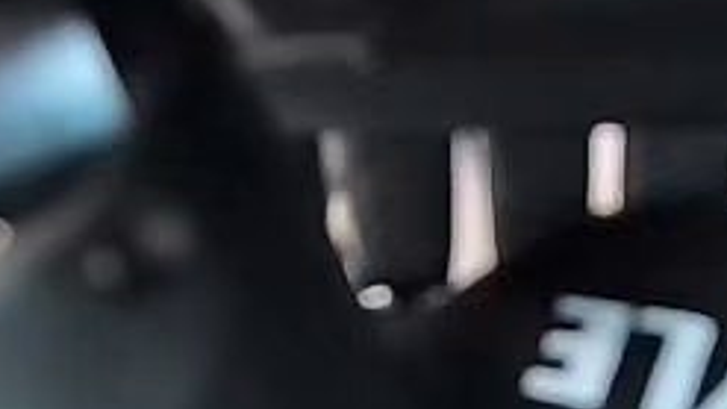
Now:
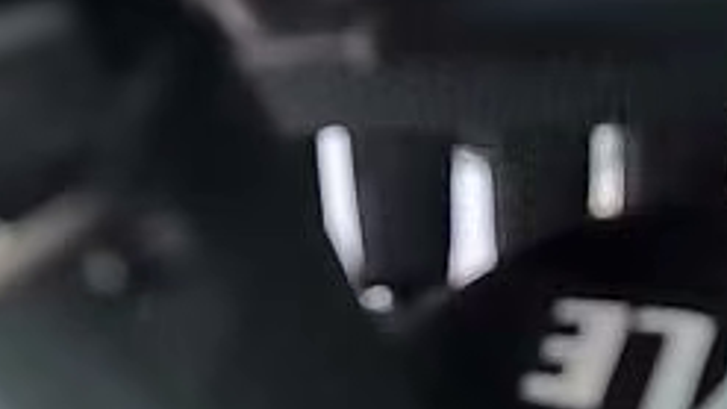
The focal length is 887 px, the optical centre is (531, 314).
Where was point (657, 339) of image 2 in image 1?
moved
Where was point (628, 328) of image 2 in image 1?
moved
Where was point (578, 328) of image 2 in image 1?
moved
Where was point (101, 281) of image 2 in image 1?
on the gripper
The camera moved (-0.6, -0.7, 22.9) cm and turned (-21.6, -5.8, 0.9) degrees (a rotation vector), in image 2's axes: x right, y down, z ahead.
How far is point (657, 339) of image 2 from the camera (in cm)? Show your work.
In image 1: it moved, so can't triangulate
Depth by eye ≈ 11.4 cm
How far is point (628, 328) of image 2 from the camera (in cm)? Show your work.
In image 1: it moved, so can't triangulate
Depth by eye ≈ 11.4 cm
